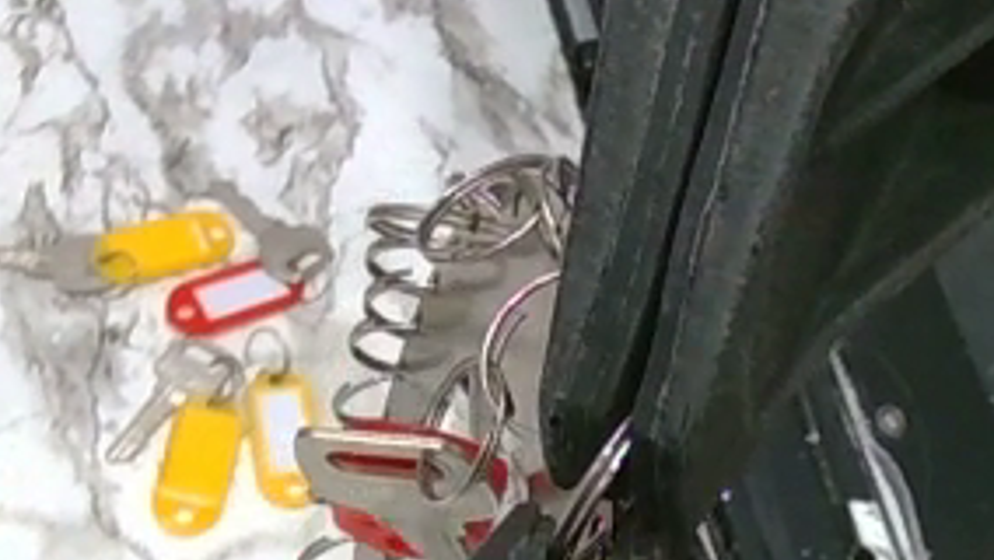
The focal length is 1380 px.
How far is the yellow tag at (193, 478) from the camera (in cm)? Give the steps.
Real size ≈ 4.6 cm
Opposite edges: (180, 532), (213, 400)
Size in pixels = sqrt((213 - 180)^2 + (532 - 400)^2) = 136 px
Depth = focal length * real size / size in pixels = 1380 * 4.6 / 136 = 46.7 cm
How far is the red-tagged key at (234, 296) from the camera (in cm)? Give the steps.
Real size ≈ 4.0 cm
Opposite edges: (168, 319), (281, 281)
Size in pixels = sqrt((281 - 168)^2 + (319 - 281)^2) = 119 px
Depth = focal length * real size / size in pixels = 1380 * 4.0 / 119 = 46.4 cm
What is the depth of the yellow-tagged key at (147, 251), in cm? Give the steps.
Real size ≈ 4.7 cm
Opposite edges: (96, 264), (232, 230)
Size in pixels = sqrt((232 - 96)^2 + (264 - 230)^2) = 140 px
Depth = focal length * real size / size in pixels = 1380 * 4.7 / 140 = 46.3 cm
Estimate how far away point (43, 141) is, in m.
0.489
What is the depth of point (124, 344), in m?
0.462
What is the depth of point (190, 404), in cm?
45.6
